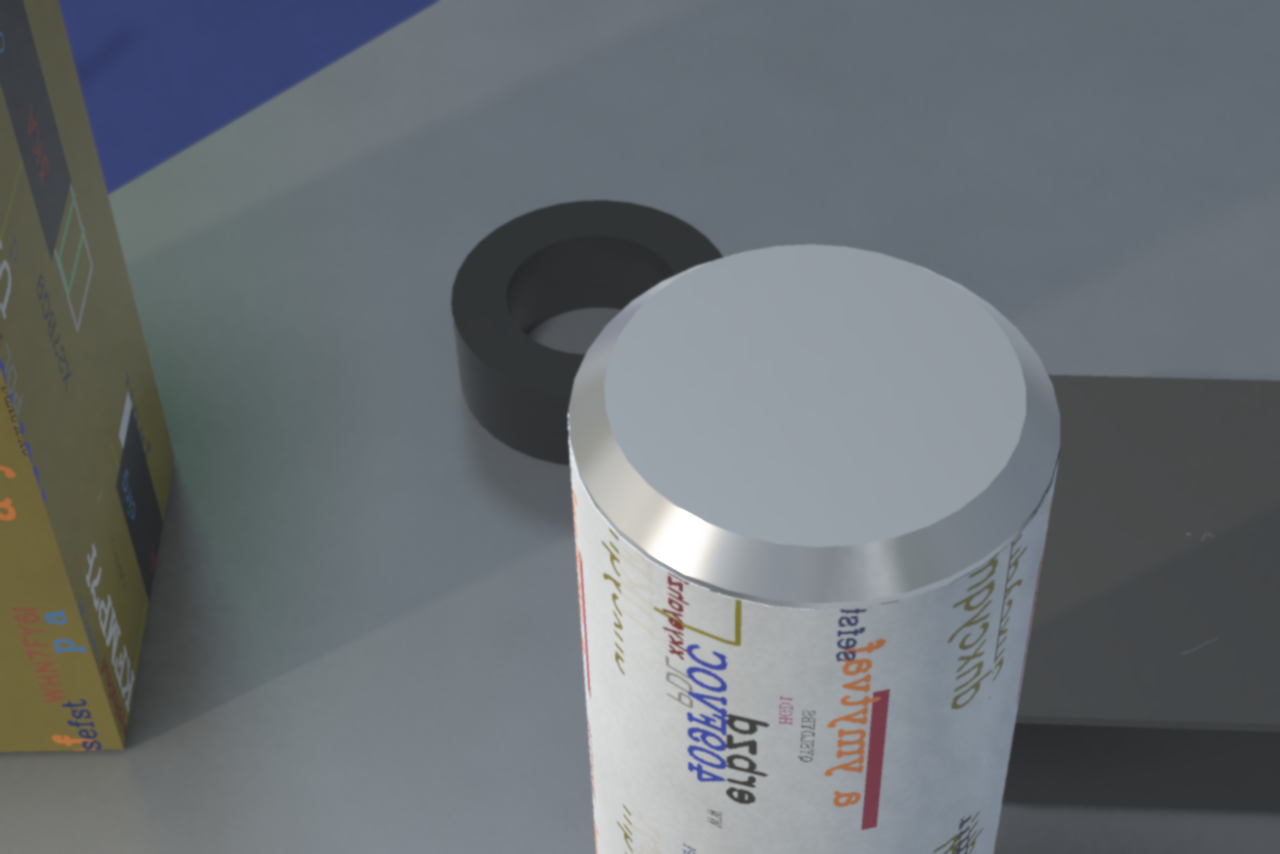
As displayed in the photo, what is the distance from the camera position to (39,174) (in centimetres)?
33.2

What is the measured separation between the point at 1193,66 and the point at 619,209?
5.56 inches

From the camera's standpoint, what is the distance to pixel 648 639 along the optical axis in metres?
0.243

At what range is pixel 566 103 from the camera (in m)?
0.489

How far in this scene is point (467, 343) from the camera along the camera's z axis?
41.2cm

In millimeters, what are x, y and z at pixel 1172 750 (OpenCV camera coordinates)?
(82, 50, 351)

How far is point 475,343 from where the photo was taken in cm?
41.2

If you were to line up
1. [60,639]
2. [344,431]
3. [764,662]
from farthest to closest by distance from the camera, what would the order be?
[344,431]
[60,639]
[764,662]

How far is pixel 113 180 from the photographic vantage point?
5.309ft

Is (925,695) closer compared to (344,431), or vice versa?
(925,695)

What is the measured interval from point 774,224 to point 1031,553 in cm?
22.6

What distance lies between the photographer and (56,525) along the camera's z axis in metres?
0.337

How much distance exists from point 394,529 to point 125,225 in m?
0.103

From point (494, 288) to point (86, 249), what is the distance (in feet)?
0.289

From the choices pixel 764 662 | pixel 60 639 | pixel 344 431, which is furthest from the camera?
pixel 344 431

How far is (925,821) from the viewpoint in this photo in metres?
0.262

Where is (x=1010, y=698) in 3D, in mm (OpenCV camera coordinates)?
(43, 31, 262)

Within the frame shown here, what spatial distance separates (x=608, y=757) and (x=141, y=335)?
0.159 metres

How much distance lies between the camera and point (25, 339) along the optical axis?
0.323 m

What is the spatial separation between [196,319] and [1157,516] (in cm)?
19.0

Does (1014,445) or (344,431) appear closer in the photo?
(1014,445)

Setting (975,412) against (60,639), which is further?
(60,639)

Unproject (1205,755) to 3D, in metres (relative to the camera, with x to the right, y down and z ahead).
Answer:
(0.088, 0.051, 0.352)
